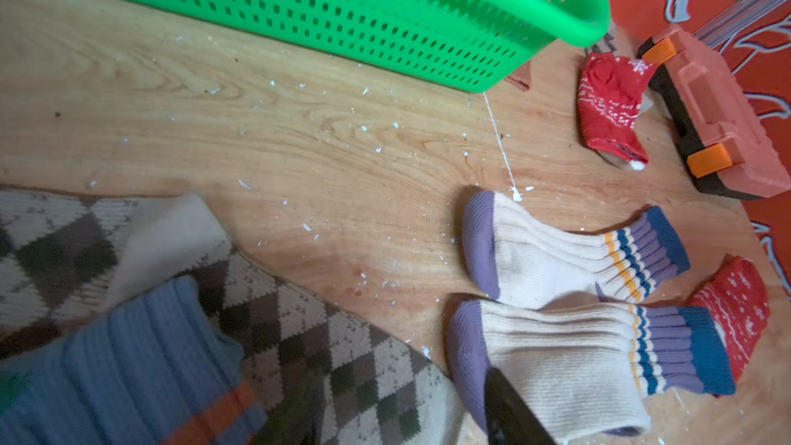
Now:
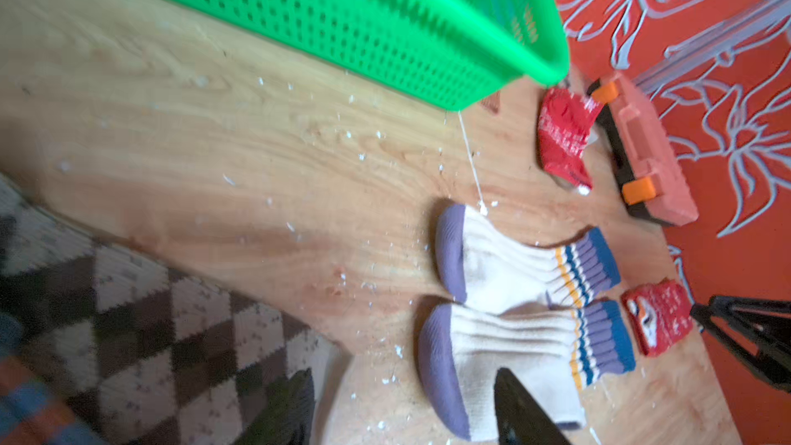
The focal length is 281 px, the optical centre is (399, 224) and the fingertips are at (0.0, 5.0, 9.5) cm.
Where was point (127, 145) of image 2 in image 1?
[148, 158]
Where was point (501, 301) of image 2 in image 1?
[541, 294]
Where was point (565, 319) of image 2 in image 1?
[621, 311]
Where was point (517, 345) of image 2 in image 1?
[564, 340]
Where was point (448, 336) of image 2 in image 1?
[479, 334]
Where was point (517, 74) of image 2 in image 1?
[548, 40]
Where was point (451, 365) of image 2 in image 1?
[486, 366]
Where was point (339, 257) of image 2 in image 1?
[358, 256]
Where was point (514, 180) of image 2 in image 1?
[551, 161]
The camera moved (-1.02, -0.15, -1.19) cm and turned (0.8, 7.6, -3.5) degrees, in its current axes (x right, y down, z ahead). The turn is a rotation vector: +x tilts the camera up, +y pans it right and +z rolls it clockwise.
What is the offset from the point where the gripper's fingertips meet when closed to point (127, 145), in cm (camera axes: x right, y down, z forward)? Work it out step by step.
Same point in image 1: (148, 158)
Lens distortion: small
With the camera's turn undone = (148, 158) rotated by (-0.8, -7.6, 3.5) degrees = (78, 134)
Disparity in x = 78 - 127 = -49 px
Pixels from centre = 78 - 399 = -321 px
Depth = (focal length · move right - pixels from centre · move ahead) / disparity = (281 · (-1.02) - (-321) · (-1.19)) / (-49) = (-286.62 - 381.99) / (-49) = -668.61 / (-49) = 13.6 cm
Right of the camera ≈ -13.2 cm
Down from the camera ≈ -3.6 cm
Offset = (right, down, depth) - fingertips = (-13.2, -3.6, 13.6) - (0.0, 5.0, 9.5) = (-13.2, -8.6, 4.1) cm
Would closing now pinch that exact spot? no
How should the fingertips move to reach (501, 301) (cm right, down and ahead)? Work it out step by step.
Same point in image 1: (541, 294)
Lens distortion: small
With the camera's turn undone = (541, 294) rotated by (-0.8, -7.6, 3.5) degrees = (493, 301)
Disparity in x = 493 - 501 = -8 px, too small to triangulate
Depth by eye ≈ 23.0 cm
Right of the camera ≈ 8.3 cm
Down from the camera ≈ 5.9 cm
Offset = (right, down, depth) - fingertips = (8.3, 5.9, 23.0) - (0.0, 5.0, 9.5) = (8.3, 0.9, 13.5) cm
Would closing now pinch that exact spot? no
